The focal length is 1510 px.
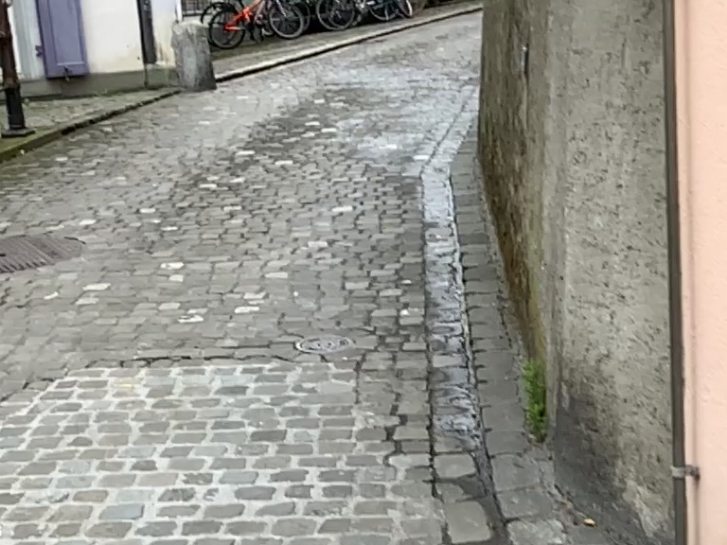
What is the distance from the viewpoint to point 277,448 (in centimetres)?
411

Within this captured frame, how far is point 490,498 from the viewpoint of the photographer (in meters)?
3.65

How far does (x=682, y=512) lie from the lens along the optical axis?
3075 mm

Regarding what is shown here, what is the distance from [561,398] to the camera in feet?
13.6

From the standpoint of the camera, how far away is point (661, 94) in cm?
320

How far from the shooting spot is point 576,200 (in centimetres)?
376
